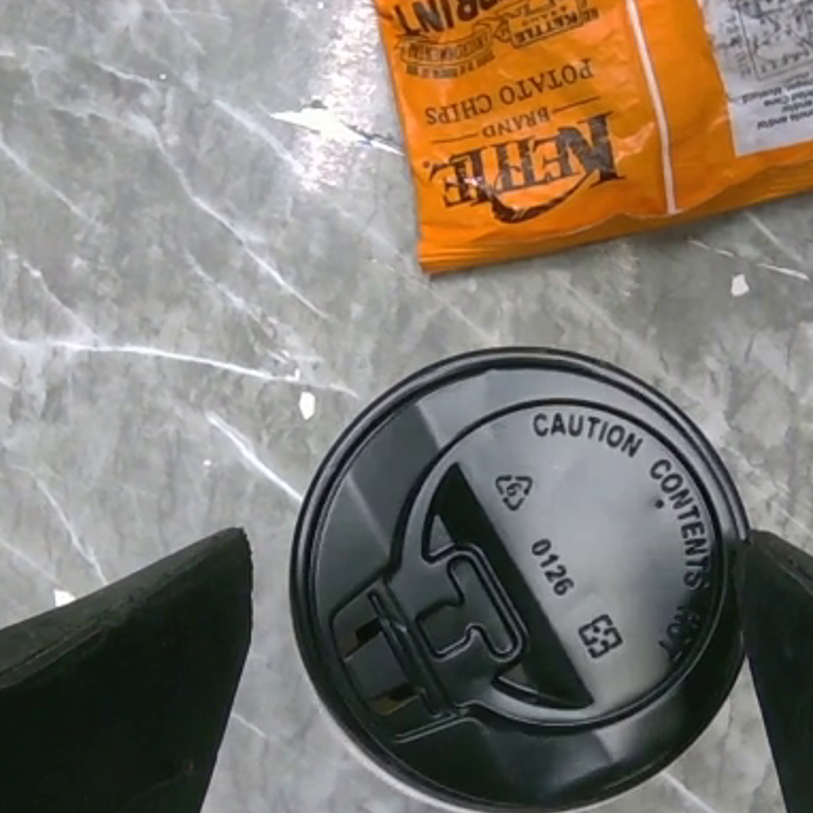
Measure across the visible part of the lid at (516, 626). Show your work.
True span ≈ 8.3 cm
Edges: (510, 811), (526, 349)
Span in the image = √((526 − 510)² + (811 − 349)²) = 462 px
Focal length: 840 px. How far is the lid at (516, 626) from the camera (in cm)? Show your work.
Depth = focal length × true span / span in the image = 840 × 8.3 / 462 = 15.1 cm
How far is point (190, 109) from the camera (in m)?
0.258
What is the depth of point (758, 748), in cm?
28.4
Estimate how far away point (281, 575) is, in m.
0.277
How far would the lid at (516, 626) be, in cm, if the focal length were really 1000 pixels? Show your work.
Depth = focal length × true span / span in the image = 1000 × 8.3 / 462 = 18.0 cm
